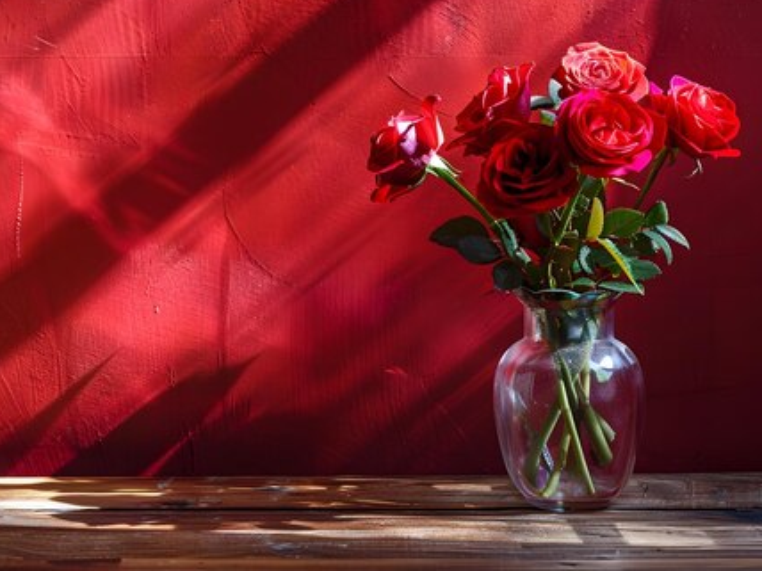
How much is the distance from the bouquet of roses located at (565, 239) to the clear glass vase located at (568, 404)?
0.16 m
For a 0.05 m opening, is the pink rose located at (607, 132) narrow enough? Answer yes or no.
No
Looking at the clear glass vase located at (568, 404), how wide is it?
0.14 m
